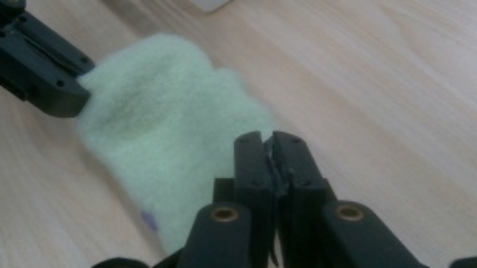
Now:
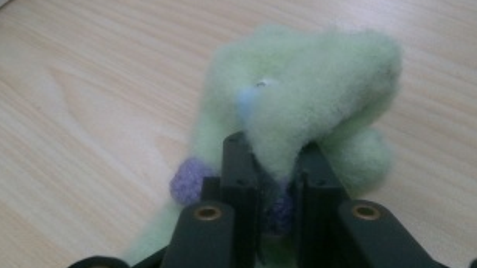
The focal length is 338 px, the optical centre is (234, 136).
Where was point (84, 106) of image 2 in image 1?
[425, 45]
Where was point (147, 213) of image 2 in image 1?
out of view
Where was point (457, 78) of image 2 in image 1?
out of view
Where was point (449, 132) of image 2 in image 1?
out of view
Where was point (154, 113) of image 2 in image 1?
out of view
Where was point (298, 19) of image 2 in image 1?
out of view
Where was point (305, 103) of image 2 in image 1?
out of view
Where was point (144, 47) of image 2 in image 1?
out of view
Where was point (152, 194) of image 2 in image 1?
out of view
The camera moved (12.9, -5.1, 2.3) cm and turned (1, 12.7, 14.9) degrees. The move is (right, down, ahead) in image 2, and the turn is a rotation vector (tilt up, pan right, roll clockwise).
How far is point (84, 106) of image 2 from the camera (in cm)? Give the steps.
Same point in image 1: (425, 45)
Lens distortion: small
With the camera's turn undone = (425, 45) rotated by (-1, -12.7, -14.9) degrees = (310, 26)
Disparity in x = 310 − 84 = 226 px
Pixels from centre = 310 − 234 = 76 px
Depth = (focal length × move right − pixels from centre × move ahead) ÷ disparity = (338 × 12.9 − 76 × 2.3) ÷ 226 = (4360.2 − 174.8) ÷ 226 = 4185.4 ÷ 226 = 18.5 cm
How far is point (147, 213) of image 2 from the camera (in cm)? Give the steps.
Same point in image 1: out of view, so can't triangulate
Depth ≈ 15.1 cm
